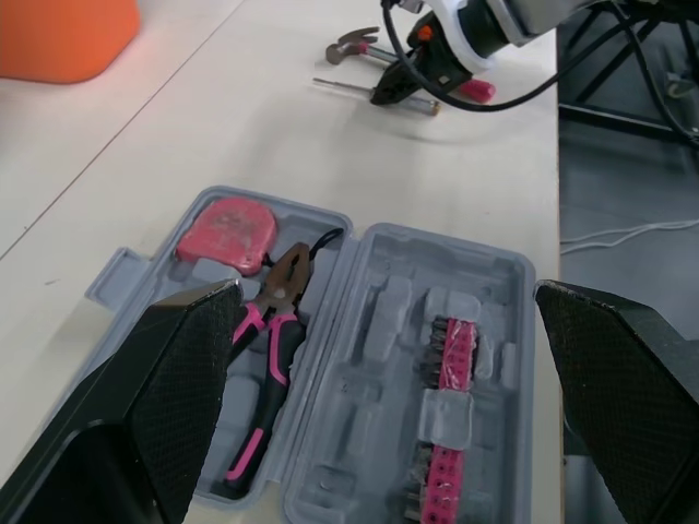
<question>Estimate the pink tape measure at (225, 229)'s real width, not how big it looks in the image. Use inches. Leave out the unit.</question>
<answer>2.4</answer>
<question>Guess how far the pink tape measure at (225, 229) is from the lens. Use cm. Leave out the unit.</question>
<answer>30.1</answer>
